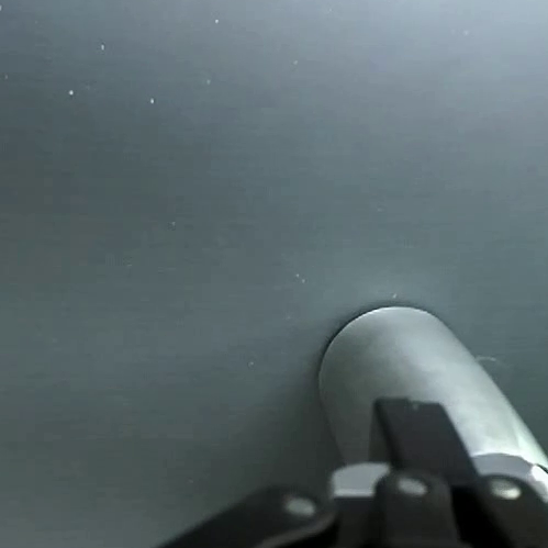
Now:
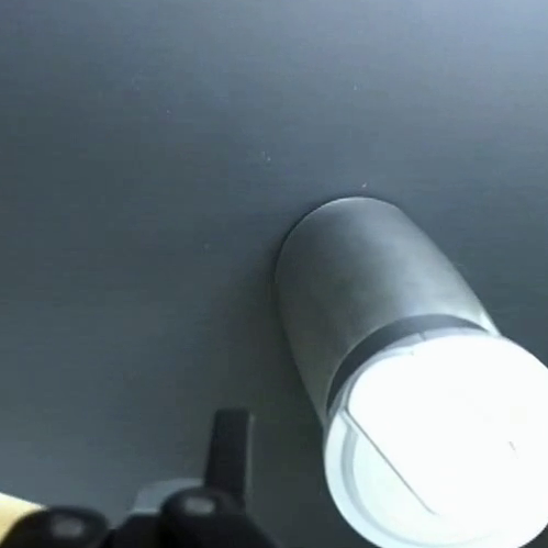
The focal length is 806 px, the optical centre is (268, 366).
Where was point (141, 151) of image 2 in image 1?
[186, 283]
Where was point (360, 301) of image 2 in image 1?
hidden
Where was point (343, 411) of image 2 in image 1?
out of view
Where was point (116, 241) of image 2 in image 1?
[168, 364]
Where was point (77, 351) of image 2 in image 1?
[137, 467]
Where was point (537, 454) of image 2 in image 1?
out of view
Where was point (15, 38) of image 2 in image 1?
[66, 195]
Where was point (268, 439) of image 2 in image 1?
hidden
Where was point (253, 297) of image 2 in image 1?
[298, 404]
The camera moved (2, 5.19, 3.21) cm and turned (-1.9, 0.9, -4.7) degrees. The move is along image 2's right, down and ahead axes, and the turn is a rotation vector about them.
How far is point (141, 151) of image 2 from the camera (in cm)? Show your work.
In image 1: (186, 283)
Lens distortion: small
Corrected for the turn = (186, 283) rotated by (1.9, -0.9, 4.7) degrees = (181, 249)
Parallax in y = 249 - 151 = 98 px
Pixels from centre = 249 - 366 = -117 px
Depth = (focal length * move down - pixels from centre * move ahead) / parallax = (806 * 5.19 - (-117) * 3.21) / 98 = (4183.14 - (-375.57)) / 98 = 4558.71 / 98 = 46.5 cm
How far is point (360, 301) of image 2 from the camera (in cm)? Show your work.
In image 1: hidden, so can't triangulate
Depth by eye ≈ 33.4 cm
